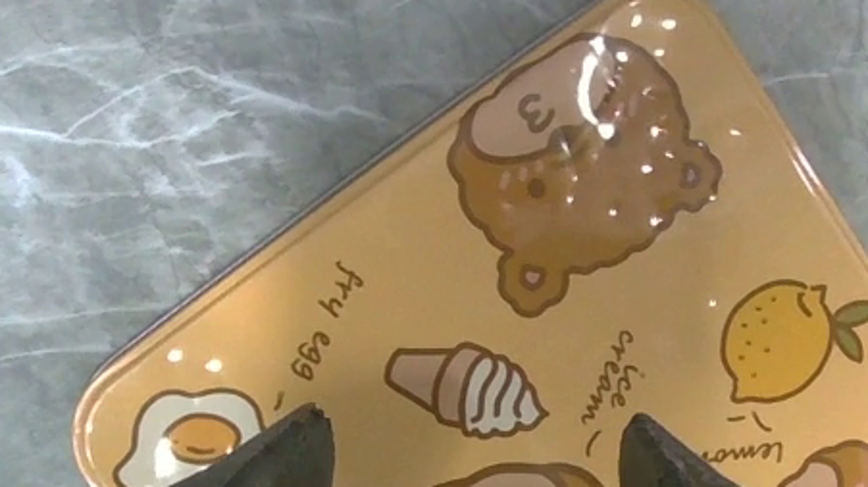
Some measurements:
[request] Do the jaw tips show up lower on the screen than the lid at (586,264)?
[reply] yes
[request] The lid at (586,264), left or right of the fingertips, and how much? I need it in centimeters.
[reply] right: 2.4 cm
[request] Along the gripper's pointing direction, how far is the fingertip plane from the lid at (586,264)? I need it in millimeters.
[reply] 54 mm
